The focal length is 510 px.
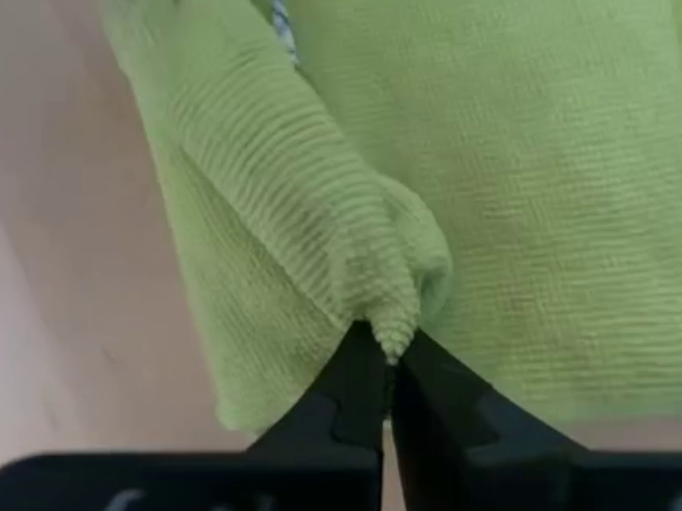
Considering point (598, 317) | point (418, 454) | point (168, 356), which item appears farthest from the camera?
point (168, 356)

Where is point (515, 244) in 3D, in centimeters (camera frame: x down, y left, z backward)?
(-0.3, -4.1, -12.1)

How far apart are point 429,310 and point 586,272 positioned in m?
0.04

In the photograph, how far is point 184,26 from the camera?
0.404 feet

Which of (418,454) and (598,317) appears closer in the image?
(418,454)

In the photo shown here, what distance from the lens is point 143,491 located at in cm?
3.5

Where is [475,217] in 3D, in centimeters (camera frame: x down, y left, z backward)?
(-0.9, -3.3, -12.4)

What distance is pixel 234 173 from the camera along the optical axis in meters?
0.12

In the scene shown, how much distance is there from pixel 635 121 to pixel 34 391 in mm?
181

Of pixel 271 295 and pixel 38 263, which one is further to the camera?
pixel 38 263

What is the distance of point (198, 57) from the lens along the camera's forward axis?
0.398 feet

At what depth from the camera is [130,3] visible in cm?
12.7

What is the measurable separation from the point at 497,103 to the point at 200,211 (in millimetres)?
78

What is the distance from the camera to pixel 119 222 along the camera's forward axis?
150mm

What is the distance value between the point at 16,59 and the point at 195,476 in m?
0.17

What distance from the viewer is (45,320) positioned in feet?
0.50

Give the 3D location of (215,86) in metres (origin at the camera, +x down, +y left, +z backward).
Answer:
(-0.039, 0.029, -0.119)

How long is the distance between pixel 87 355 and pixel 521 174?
130 millimetres

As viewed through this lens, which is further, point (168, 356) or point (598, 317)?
point (168, 356)

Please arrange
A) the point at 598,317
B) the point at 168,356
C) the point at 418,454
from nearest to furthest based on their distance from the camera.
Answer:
the point at 418,454 → the point at 598,317 → the point at 168,356

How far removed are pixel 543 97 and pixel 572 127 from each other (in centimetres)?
1.0

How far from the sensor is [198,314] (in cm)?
12.5

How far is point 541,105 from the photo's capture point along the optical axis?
0.12 metres
